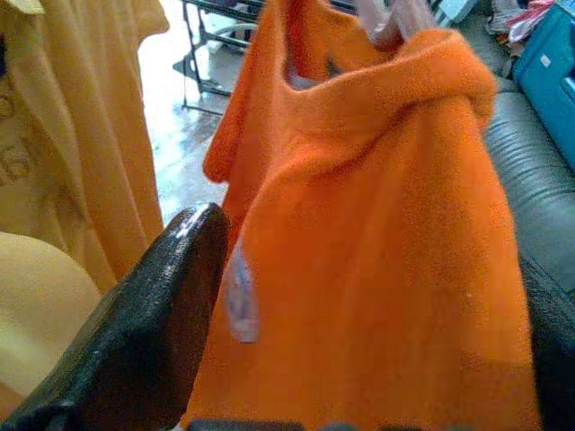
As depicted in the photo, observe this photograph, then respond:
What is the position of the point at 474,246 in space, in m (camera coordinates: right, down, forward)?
(0.037, 0.007, 0.073)

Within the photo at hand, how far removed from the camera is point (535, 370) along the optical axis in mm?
61

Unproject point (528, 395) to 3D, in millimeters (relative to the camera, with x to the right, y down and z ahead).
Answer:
(41, 31, 62)

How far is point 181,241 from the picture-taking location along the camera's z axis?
77mm

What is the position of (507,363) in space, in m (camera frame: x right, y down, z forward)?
(0.039, 0.027, 0.064)

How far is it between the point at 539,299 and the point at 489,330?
0.01 meters

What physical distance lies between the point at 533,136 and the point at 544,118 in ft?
0.14

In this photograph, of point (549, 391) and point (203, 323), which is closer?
point (549, 391)

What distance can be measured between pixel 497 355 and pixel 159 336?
59 mm

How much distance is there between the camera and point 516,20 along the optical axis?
90.6 cm

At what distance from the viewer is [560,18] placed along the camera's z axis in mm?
791

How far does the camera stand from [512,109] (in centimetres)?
85.7

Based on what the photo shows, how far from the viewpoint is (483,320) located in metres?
0.07

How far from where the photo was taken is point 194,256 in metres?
0.08

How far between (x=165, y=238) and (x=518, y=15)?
44.55 inches

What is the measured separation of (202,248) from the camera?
0.265 ft

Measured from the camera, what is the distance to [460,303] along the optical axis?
0.240 ft

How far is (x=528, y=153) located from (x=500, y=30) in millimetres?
392
